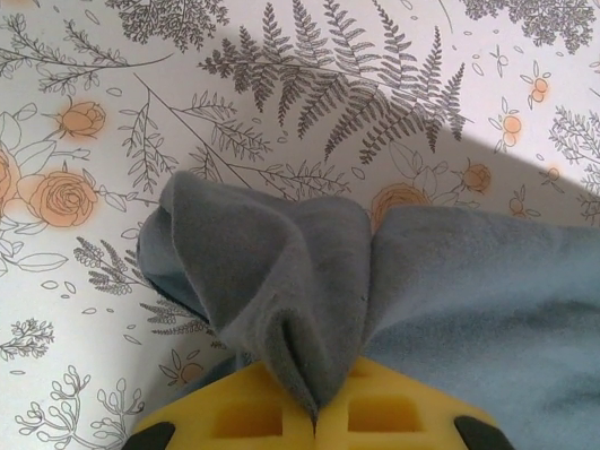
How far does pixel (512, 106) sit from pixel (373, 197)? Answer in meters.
0.114
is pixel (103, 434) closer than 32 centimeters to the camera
Yes
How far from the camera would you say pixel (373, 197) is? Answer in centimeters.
24.7
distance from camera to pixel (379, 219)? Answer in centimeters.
24.8
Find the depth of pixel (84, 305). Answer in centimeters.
20.8
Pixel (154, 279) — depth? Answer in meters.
0.218
